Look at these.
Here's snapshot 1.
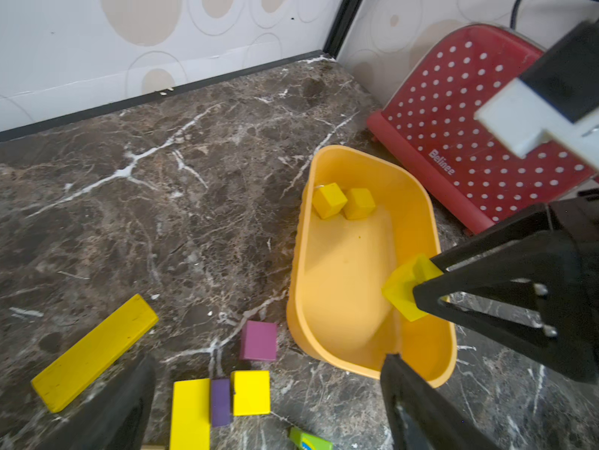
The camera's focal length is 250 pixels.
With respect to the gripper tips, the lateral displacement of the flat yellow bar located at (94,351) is 144 mm to the left.
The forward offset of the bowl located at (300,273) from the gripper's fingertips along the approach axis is 124 mm.
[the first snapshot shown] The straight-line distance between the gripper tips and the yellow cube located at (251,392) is 141 mm.
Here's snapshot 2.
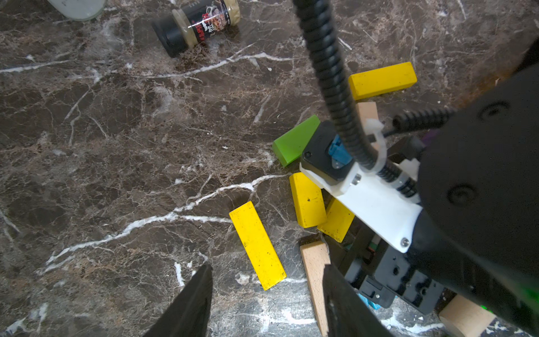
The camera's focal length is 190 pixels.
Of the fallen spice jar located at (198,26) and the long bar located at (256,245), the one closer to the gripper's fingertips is the long bar.
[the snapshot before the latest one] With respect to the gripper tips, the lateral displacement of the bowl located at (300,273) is 29 mm to the right.
